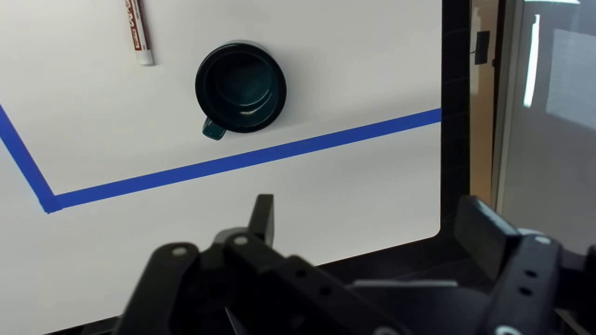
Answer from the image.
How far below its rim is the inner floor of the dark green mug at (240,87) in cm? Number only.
8
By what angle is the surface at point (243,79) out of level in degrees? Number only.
0
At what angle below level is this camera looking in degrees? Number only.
62
